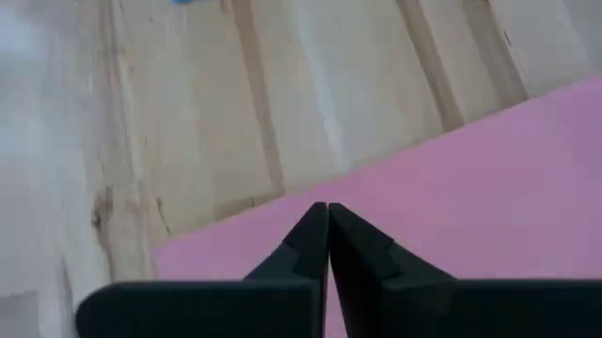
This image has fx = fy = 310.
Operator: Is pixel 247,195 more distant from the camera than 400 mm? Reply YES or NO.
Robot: NO
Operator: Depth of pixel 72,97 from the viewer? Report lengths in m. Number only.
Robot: 0.230
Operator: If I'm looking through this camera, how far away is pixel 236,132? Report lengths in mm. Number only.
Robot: 212
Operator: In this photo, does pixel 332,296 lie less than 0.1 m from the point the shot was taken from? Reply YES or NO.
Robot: NO
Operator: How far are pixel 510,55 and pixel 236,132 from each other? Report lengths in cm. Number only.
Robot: 19.2
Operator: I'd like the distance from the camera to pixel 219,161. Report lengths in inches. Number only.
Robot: 8.3
